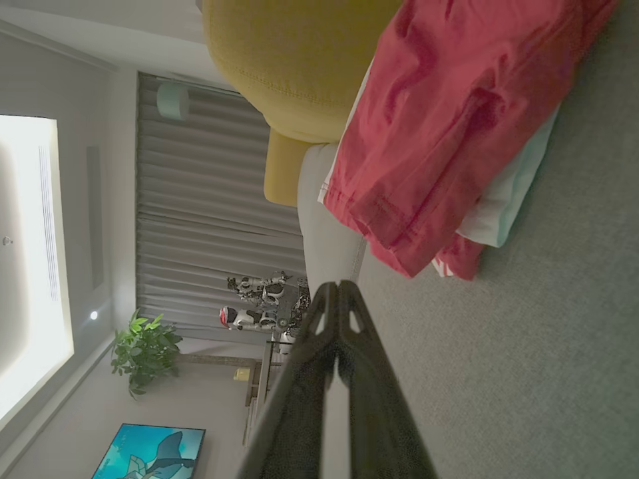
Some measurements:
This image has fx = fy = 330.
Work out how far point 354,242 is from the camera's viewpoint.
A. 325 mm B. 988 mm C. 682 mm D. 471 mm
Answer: C
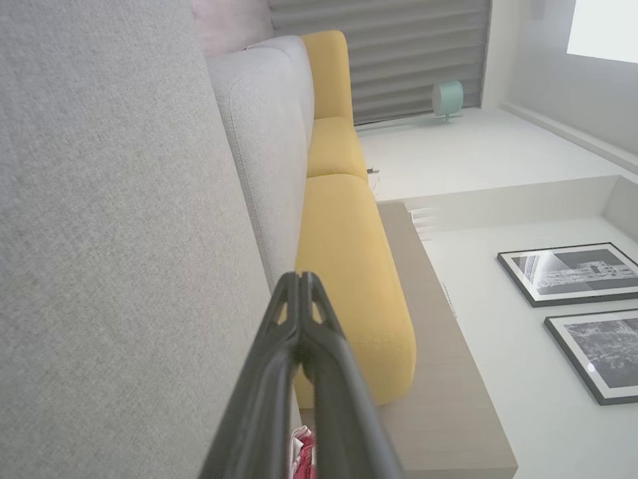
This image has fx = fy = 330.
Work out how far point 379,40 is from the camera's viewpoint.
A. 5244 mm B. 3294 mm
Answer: B
